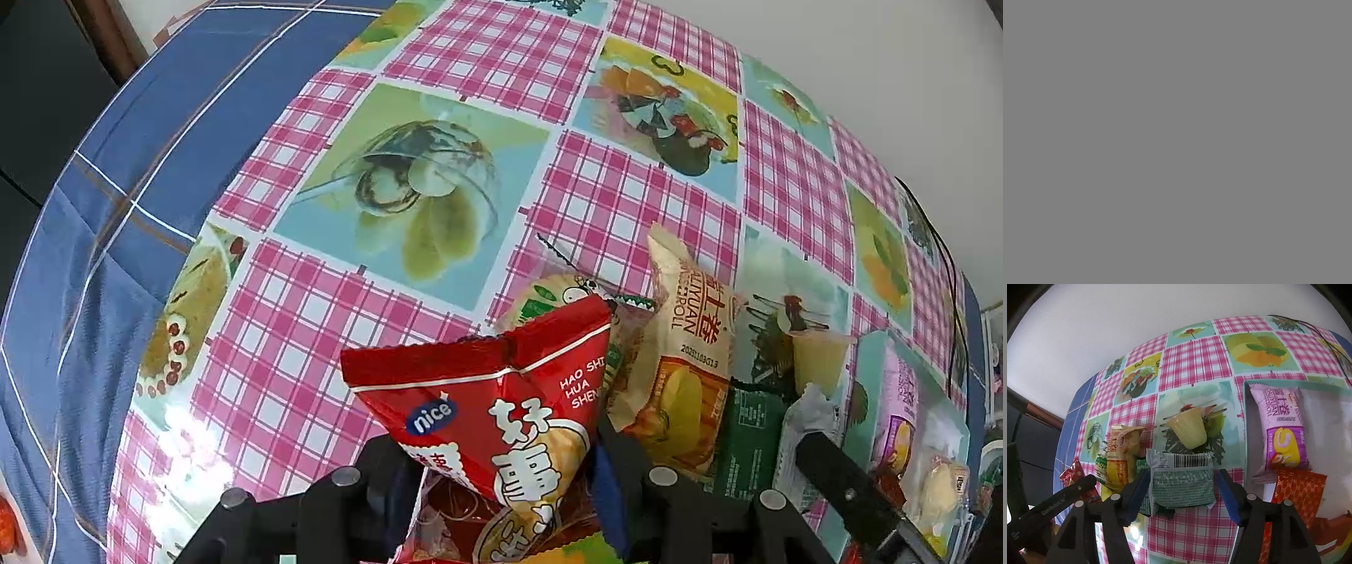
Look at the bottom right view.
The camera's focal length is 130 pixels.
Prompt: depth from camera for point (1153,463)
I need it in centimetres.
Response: Roughly 11.8 cm

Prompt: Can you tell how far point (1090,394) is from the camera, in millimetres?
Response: Roughly 359 mm

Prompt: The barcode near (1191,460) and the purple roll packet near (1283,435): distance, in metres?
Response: Roughly 0.086 m

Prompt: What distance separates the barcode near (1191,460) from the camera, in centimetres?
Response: Roughly 12.0 cm

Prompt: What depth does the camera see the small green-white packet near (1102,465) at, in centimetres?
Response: Roughly 18.5 cm

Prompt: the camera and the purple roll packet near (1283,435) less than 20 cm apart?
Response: Yes

